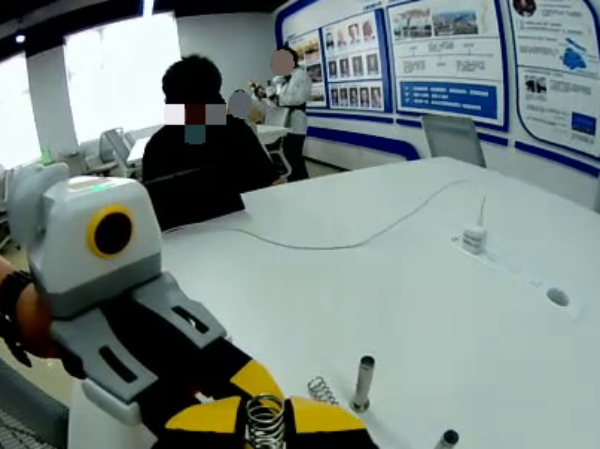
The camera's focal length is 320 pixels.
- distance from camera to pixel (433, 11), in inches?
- Around 76.5 in.
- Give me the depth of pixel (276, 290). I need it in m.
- Around 0.399 m.
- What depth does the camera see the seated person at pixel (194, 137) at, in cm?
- Around 88.5 cm.
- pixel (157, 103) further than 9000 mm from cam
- No.
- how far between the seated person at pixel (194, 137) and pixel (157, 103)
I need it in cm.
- Around 389.6 cm.
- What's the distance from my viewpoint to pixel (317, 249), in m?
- Around 0.500 m.
